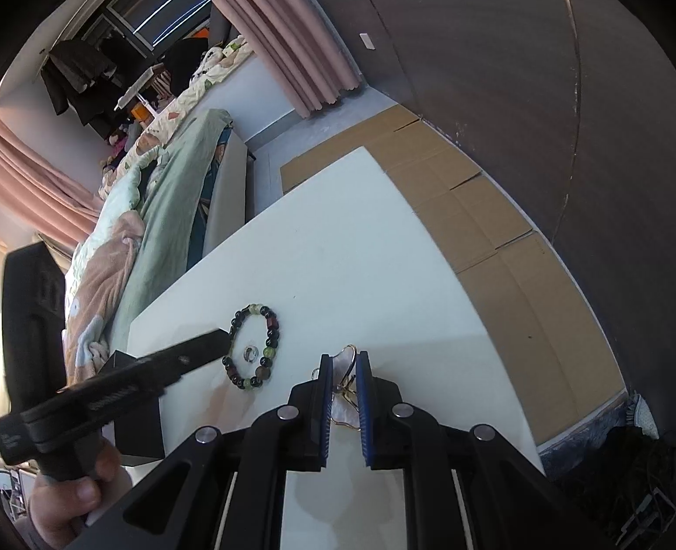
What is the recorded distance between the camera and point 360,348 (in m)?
0.15

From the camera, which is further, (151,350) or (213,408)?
(151,350)

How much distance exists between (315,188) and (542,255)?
58.0cm

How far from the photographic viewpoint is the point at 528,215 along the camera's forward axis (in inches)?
22.50

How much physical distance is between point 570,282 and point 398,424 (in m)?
0.65

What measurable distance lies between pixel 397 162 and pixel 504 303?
625 millimetres

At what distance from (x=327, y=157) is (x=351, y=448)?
118.5cm

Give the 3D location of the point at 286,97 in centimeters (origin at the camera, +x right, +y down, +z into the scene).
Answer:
(-29.0, -100.9, 126.3)

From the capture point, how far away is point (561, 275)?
46.8 centimetres

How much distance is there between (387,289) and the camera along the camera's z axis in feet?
0.53

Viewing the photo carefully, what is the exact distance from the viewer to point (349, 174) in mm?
237

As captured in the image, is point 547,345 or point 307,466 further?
point 547,345

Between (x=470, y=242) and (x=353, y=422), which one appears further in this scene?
(x=470, y=242)

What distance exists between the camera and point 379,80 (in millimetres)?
1134

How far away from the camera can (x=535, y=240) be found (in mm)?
536

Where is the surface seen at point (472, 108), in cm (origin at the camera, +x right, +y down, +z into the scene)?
(35.5, -45.5, 55.4)

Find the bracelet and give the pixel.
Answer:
[255,350]

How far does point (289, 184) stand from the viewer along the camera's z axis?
116.9cm

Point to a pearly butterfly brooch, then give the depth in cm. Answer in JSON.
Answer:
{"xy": [344, 396], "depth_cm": 11.9}
